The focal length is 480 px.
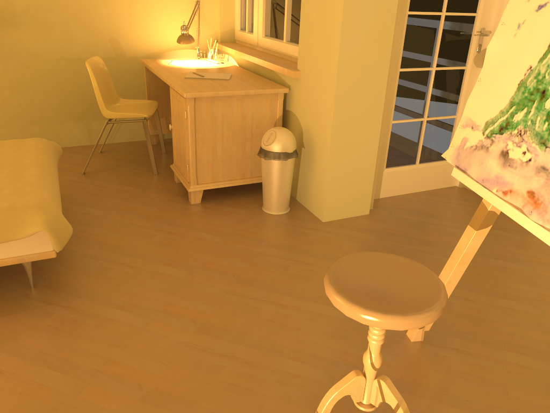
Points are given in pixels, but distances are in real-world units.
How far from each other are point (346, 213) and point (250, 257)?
2.56 ft

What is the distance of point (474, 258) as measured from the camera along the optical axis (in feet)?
8.52

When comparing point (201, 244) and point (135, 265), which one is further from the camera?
point (201, 244)

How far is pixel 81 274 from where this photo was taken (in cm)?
231

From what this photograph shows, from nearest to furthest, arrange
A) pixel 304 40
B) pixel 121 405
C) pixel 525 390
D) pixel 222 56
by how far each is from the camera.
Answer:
pixel 121 405
pixel 525 390
pixel 304 40
pixel 222 56

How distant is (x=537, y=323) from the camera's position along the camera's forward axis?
6.90 feet

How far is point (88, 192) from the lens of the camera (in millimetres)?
3198

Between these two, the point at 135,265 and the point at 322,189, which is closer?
the point at 135,265

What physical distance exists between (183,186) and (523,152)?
2.38 metres

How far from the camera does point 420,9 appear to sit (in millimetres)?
2856

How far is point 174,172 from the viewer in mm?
3310

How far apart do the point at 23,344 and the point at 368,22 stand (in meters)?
2.21

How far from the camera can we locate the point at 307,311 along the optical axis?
2.12m

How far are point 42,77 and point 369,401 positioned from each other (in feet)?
11.4

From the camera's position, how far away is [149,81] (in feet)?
12.9

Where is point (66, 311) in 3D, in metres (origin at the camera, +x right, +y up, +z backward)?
(-0.89, -0.45, -2.04)

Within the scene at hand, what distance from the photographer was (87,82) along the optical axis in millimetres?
3903

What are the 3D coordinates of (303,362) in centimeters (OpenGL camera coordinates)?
(11, -60, -183)

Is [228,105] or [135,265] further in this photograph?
[228,105]

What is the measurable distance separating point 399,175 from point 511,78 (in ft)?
5.87

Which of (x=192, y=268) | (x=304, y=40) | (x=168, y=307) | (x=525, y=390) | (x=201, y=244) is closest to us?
(x=525, y=390)

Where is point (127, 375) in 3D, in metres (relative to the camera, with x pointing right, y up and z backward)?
(-0.54, -0.61, -1.73)

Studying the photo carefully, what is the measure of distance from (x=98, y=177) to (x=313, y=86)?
5.61 ft
